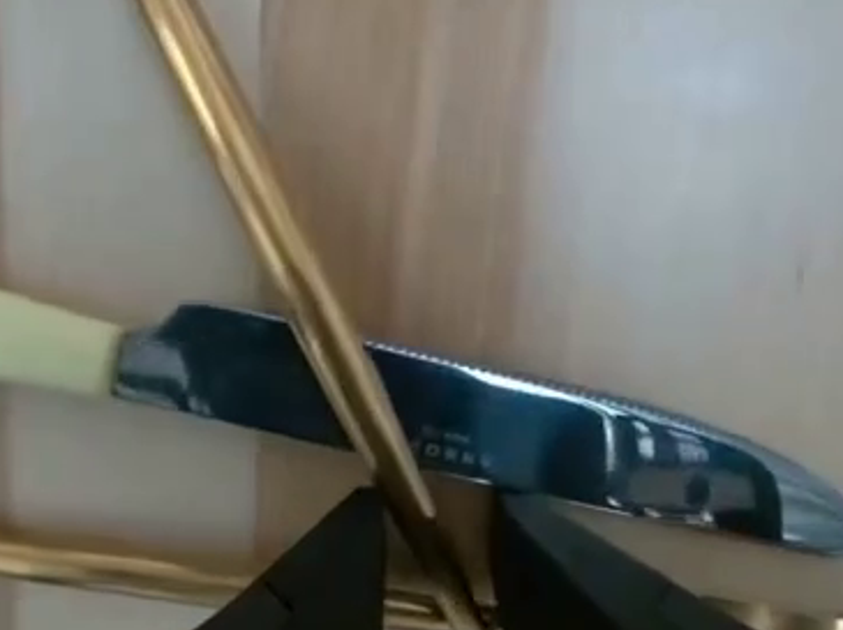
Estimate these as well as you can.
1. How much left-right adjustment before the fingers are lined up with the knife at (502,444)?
right by 6 millimetres
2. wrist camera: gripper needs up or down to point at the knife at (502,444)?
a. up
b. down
a
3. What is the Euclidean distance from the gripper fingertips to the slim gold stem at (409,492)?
14 millimetres
